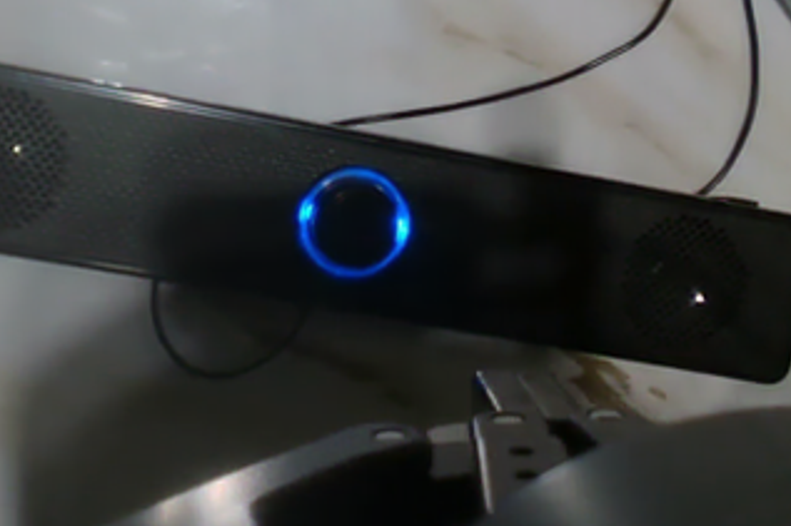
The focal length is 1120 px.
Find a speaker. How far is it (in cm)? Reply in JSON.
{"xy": [18, 168], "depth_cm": 35.0}
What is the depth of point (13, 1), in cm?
39.9
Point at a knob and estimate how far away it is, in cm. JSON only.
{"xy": [358, 225], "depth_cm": 36.4}
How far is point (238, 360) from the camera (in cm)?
42.7
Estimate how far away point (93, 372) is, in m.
0.42
